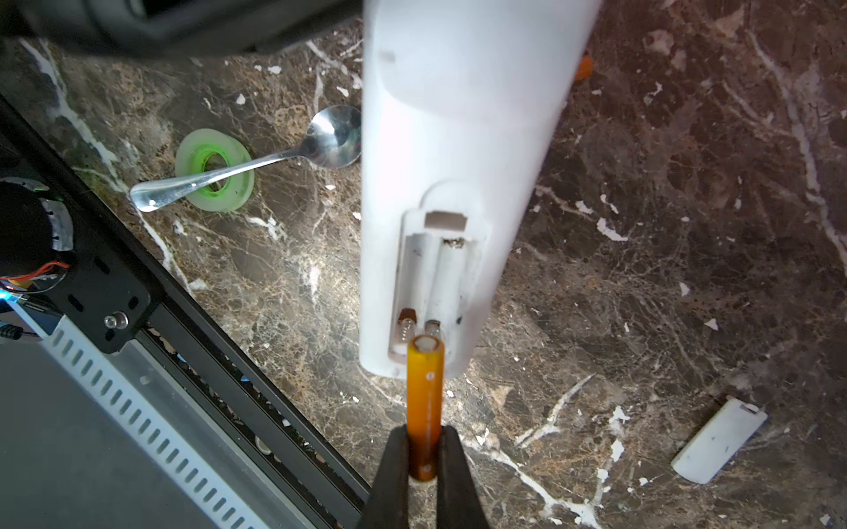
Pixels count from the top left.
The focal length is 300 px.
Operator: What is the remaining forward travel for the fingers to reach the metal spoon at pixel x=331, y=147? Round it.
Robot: About 14 centimetres
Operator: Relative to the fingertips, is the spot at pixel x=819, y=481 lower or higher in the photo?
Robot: Lower
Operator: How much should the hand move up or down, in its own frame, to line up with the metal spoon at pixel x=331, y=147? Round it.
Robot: Up by 7 centimetres
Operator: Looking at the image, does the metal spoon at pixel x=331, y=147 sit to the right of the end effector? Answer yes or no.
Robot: No
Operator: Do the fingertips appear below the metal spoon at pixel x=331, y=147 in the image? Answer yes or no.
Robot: Yes
